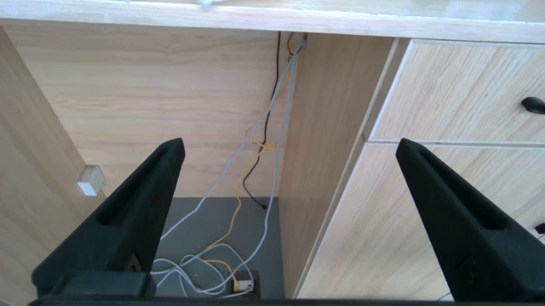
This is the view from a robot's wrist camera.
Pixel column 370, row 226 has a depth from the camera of 19.1 in.
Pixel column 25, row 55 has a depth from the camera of 28.0 in.
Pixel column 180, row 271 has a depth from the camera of 38.8 in.
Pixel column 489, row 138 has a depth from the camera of 14.3 in.
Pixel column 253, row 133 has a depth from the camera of 36.1 in.
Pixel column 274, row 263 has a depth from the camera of 40.0 in.
